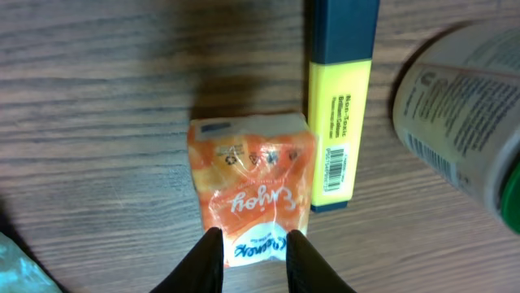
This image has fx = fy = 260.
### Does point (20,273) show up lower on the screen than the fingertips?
Yes.

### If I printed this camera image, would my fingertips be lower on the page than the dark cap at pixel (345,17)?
Yes.

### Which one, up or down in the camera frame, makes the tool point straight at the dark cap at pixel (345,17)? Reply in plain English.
Should be up.

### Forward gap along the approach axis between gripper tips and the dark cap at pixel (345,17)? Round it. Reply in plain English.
3cm.

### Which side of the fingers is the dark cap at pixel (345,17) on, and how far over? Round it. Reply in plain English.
About 3cm right.

